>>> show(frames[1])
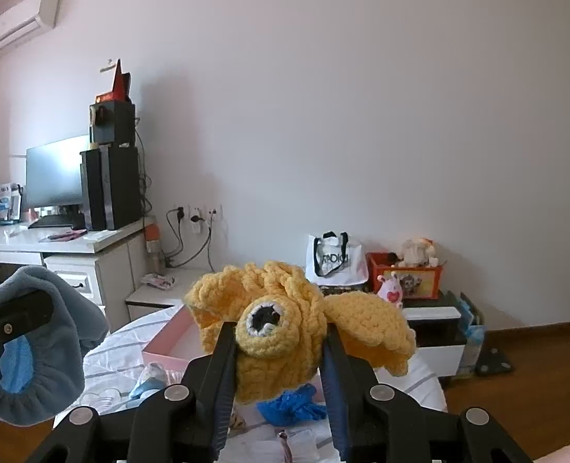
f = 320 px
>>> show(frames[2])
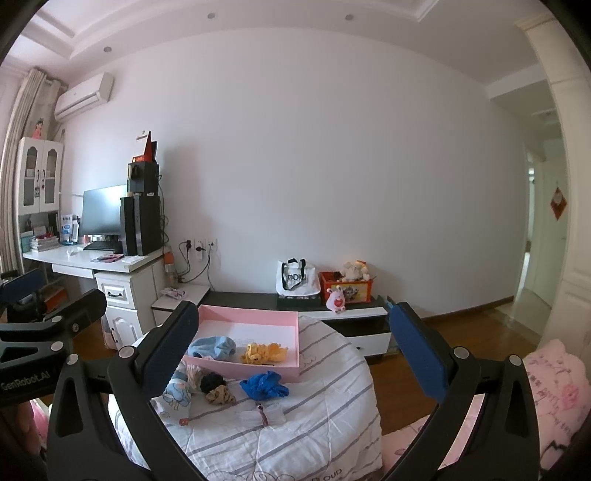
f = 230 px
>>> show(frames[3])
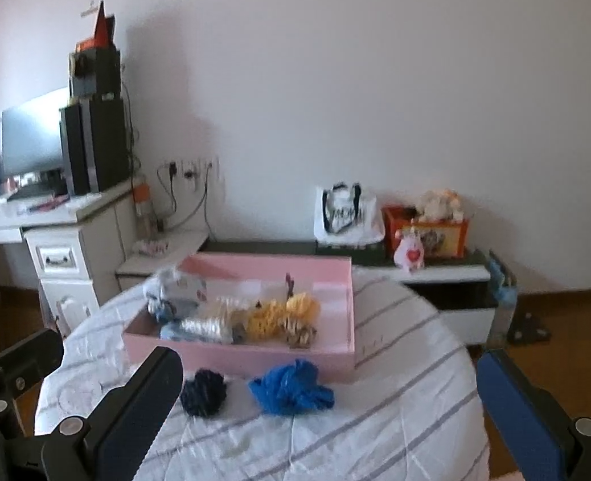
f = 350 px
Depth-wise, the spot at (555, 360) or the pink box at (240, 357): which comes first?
the pink box at (240, 357)

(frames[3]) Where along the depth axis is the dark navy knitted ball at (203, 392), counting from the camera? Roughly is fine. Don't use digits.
thirty-six centimetres

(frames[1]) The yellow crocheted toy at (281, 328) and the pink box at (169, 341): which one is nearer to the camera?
the yellow crocheted toy

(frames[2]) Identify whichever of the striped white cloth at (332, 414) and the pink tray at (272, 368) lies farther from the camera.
the pink tray

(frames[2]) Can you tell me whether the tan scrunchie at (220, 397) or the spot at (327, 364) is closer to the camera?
the tan scrunchie at (220, 397)

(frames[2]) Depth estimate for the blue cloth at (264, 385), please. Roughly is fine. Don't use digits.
thirty-six centimetres

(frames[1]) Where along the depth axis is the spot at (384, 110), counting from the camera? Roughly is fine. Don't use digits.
one hundred forty-nine centimetres

